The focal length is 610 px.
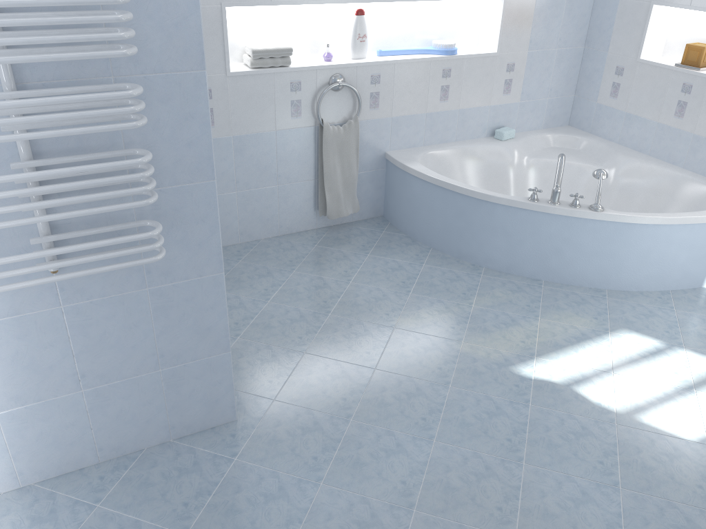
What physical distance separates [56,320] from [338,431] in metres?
1.09

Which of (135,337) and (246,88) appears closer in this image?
(135,337)

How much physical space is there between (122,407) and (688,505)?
1977 millimetres

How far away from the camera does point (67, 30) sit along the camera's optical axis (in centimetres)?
150

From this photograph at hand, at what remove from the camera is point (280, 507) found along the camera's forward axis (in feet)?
6.69

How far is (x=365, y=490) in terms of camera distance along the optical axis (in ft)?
6.93

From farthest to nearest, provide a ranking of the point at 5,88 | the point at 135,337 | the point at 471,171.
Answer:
1. the point at 471,171
2. the point at 135,337
3. the point at 5,88

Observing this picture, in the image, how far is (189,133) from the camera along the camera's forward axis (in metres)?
1.80

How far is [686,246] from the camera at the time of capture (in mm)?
3218

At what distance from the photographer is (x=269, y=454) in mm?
2243

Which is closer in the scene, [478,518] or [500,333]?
[478,518]

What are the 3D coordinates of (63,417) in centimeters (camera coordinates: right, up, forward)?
(-96, -51, 204)

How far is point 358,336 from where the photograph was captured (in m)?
2.90

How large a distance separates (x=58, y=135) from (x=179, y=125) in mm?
354

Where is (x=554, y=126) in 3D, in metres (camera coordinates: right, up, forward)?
(1.46, 1.00, 4.44)

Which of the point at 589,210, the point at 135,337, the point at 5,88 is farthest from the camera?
the point at 589,210

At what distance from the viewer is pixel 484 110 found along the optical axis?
13.4 feet

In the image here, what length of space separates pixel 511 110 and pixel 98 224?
3150 mm

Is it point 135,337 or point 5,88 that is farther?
point 135,337

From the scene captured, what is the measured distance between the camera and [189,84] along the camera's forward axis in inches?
68.3

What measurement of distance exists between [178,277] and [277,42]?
1.94 meters

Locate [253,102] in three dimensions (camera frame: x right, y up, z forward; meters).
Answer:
(-0.54, 0.88, 3.33)

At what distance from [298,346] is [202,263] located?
0.92m
